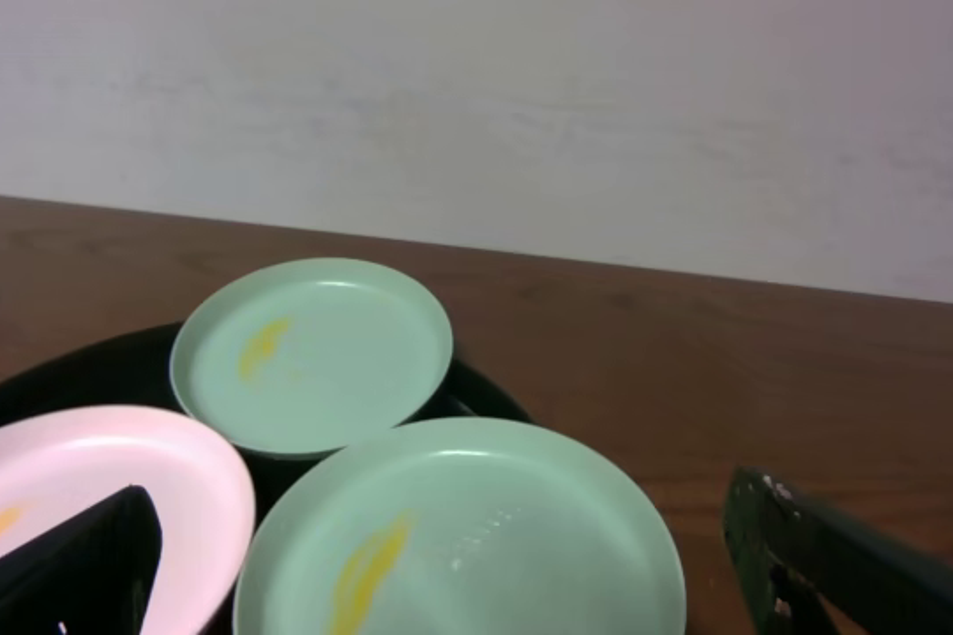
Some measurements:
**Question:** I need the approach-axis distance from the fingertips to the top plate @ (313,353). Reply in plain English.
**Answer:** The top plate @ (313,353): 27.3 cm.

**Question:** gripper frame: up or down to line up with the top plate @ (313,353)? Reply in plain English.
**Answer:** You'd move down.

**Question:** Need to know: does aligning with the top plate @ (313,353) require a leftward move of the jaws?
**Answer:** Yes.

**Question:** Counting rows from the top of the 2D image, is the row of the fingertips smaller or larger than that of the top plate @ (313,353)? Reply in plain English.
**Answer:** The row number is larger for the fingertips.

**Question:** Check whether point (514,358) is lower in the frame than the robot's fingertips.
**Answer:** No.

